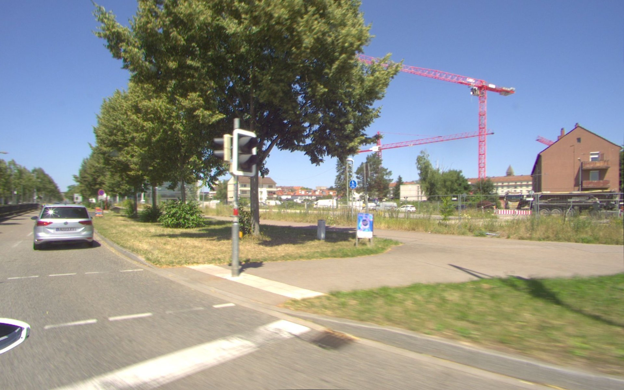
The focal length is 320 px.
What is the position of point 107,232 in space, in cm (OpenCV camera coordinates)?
(-1091, 164, 1700)

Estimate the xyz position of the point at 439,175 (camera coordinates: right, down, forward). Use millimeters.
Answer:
(28196, -5311, 70949)

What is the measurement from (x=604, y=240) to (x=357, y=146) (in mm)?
9928

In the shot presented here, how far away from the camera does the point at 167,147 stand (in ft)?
70.3

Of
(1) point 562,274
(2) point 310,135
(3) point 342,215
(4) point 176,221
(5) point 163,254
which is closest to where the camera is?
(1) point 562,274

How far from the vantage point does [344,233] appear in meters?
16.4

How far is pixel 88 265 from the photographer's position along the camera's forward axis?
28.5 ft

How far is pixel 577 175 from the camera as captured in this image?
162 ft

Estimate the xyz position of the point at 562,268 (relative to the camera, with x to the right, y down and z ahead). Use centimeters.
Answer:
(637, 165, 812)

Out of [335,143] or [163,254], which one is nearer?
[163,254]

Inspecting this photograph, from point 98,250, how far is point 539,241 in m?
17.1

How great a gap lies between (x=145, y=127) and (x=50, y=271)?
14.1 m

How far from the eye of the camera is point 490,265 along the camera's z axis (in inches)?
333

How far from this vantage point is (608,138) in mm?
47288

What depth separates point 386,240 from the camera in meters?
13.5

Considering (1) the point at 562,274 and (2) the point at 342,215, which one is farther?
(2) the point at 342,215

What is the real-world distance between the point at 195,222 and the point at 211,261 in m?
13.6

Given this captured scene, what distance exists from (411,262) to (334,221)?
560 inches

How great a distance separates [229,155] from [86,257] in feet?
20.7

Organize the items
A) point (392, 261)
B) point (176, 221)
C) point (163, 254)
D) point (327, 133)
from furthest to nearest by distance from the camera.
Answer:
1. point (176, 221)
2. point (327, 133)
3. point (163, 254)
4. point (392, 261)

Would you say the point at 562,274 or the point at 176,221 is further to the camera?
the point at 176,221

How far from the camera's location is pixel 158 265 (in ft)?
28.6

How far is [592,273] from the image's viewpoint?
6.88 m
